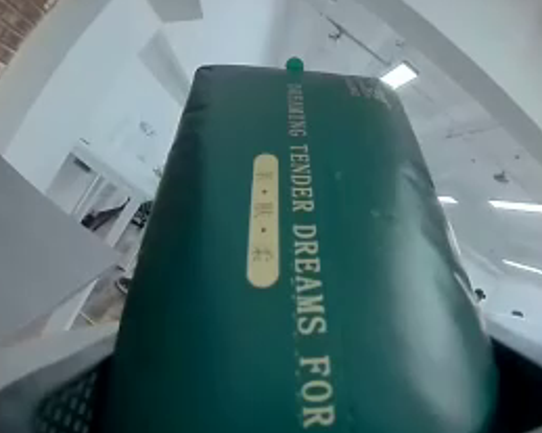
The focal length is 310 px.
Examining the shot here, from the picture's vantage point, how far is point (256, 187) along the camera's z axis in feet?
0.318

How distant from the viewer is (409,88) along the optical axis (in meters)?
3.148

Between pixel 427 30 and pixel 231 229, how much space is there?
1.521 meters

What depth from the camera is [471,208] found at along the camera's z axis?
4459mm

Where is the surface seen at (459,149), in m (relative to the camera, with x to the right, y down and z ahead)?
(2.429, -0.828, 3.586)

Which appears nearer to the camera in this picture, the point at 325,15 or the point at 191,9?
the point at 191,9

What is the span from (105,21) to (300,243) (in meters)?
1.261

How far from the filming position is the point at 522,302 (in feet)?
15.375

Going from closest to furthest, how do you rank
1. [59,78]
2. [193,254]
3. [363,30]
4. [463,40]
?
[193,254], [59,78], [463,40], [363,30]

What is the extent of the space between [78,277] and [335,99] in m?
0.651

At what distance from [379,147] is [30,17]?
4.229 feet

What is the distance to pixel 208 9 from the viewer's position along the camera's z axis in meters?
1.236

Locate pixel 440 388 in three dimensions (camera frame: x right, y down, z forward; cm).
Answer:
(3.9, 4.2, 6.6)

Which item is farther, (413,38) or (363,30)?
(363,30)

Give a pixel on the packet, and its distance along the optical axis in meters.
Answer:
(306, 333), 0.074 meters

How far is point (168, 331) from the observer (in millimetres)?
77

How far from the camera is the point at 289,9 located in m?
3.074

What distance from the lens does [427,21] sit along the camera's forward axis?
1102mm
